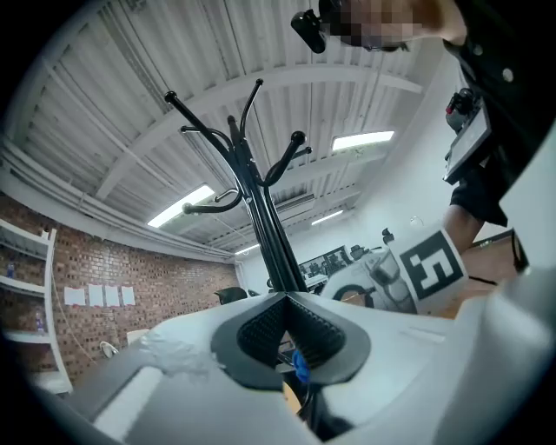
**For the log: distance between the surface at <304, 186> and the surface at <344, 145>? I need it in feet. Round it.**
Approx. 6 ft.

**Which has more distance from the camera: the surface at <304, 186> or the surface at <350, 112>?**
The surface at <304, 186>.

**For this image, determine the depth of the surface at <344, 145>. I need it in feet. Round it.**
Approx. 5 ft.

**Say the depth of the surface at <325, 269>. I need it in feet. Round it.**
Approx. 16 ft.

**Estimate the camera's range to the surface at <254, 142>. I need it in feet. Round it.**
Approx. 6 ft.

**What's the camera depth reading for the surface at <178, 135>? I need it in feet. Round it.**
Approx. 4 ft.

